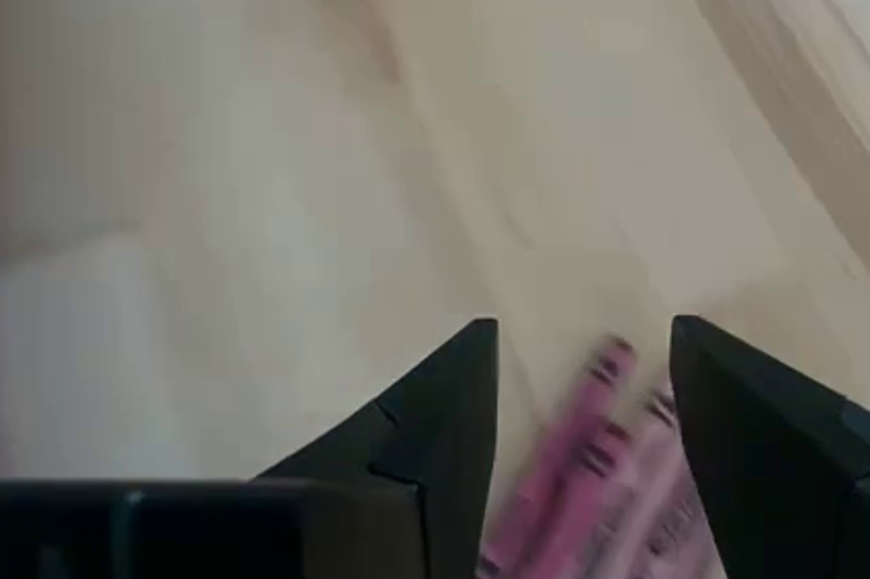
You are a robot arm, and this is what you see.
Input: Which way should the end effector shift to line up with the magenta crayon located at [527, 510], left or right? Reply in plain English.
Output: With the gripper as reference, the magenta crayon located at [527, 510] sits to the left.
Input: Determine the lateral and vertical displacement of the end effector required to align it with the pink crayon located at [649, 469] in the end effector's frame. [inches] Reply in plain English.
Output: The in-plane displacement between the gripper axis and the pink crayon located at [649, 469] amounts to 0.9 in to the right and 2.8 in down.
Input: How far past the fingertips, in the pointing direction, is the pink crayon located at [649, 469]? [inches] Reply in plain English.
Output: In the gripper's forward direction, the gap from the tips to the pink crayon located at [649, 469] measures 2.0 in.
Input: With 0.72 in more along my pointing direction, would I still be short of the magenta crayon located at [527, 510]? True or false?
Output: True
Input: In the wrist camera, up or down from the end effector centerline, how far is the magenta crayon located at [527, 510]? [inches] Reply in plain English.
Output: Looking through the wrist camera, the vertical separation between the gripper's forward line and the magenta crayon located at [527, 510] is 3.0 in down.
